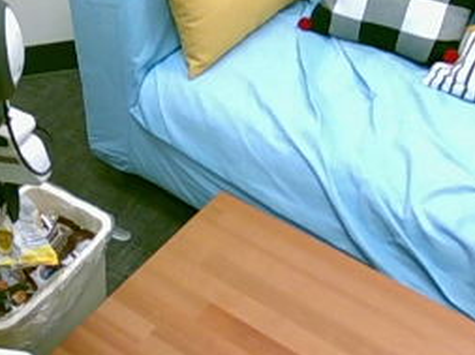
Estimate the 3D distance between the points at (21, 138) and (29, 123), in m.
0.032
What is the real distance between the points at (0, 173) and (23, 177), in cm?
4.4
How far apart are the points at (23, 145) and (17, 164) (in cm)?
3.9
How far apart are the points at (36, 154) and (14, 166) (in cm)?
4.6
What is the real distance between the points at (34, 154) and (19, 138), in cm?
3.9
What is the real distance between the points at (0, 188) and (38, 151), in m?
0.122
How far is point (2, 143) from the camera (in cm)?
110.2
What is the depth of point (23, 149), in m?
1.112
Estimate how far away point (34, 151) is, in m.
1.125
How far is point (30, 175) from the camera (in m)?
1.143
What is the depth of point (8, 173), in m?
1.165
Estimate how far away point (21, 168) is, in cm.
114.3
